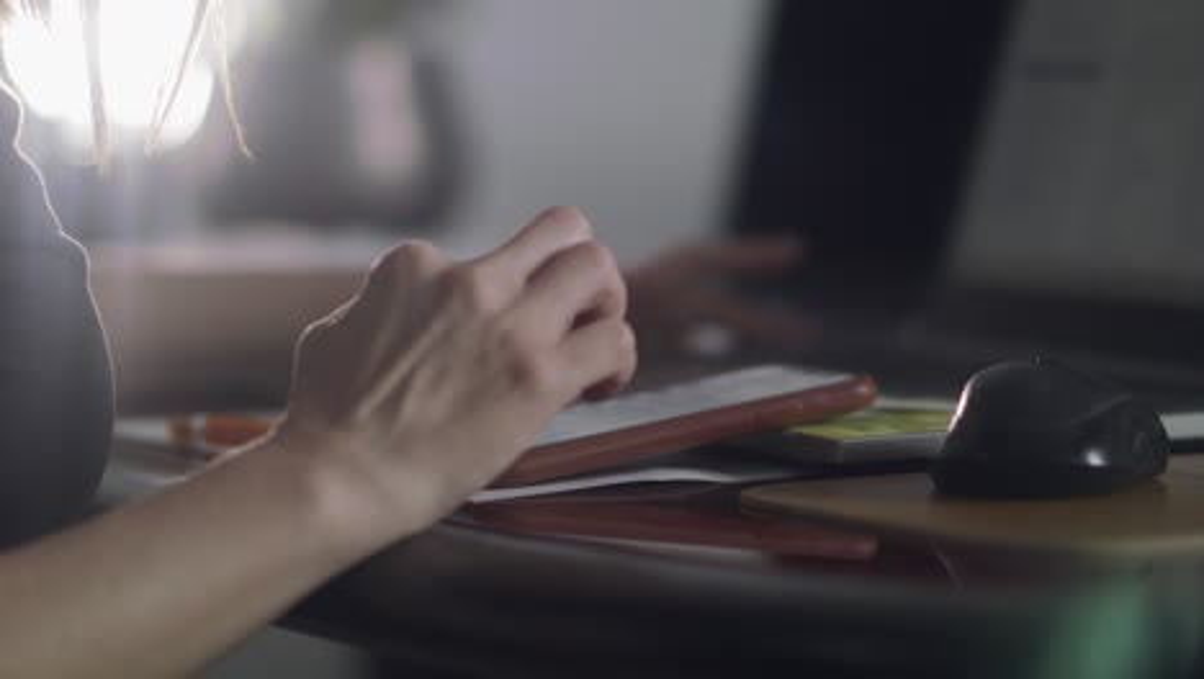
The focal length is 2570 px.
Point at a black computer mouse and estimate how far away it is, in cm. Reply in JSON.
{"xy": [1048, 435], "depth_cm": 103.7}
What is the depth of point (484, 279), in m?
1.04
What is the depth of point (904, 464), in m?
1.14
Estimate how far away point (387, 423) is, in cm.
102.1
